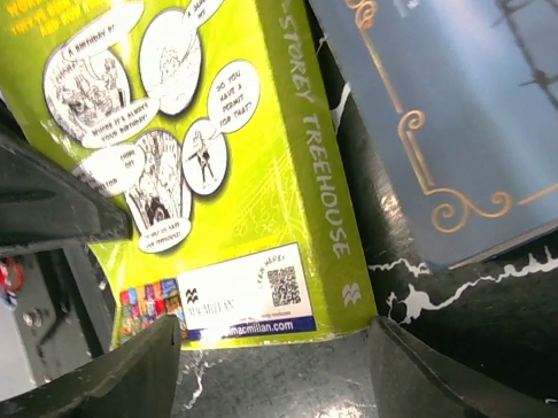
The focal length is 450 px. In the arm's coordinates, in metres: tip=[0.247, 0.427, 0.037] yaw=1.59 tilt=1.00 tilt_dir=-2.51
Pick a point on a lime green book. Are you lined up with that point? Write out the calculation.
Lime green book: pixel (177, 99)
Spot straight below the gripper: (275, 325)
Offset right in the picture ≈ -0.045 m
Offset up in the picture ≈ 0.081 m
Picture right, in the arm's axes = (cos(yaw), sin(yaw)) = (cos(1.59), sin(1.59)) = (-0.019, 1.000)
Picture up, in the arm's axes = (-sin(yaw), cos(yaw)) = (-1.000, -0.019)
Move = offset right · picture right + offset up · picture up = -0.045 · (-0.019, 1.000) + 0.081 · (-1.000, -0.019) = (-0.080, -0.047) m
Target = tip + move = (0.247, 0.427) + (-0.080, -0.047) = (0.167, 0.380) m
Distance to move = √((-0.080)² + (-0.047)²) = 0.093 m
Lined up (within 0.02 m)? 0.093 ≥ 0.02, so no
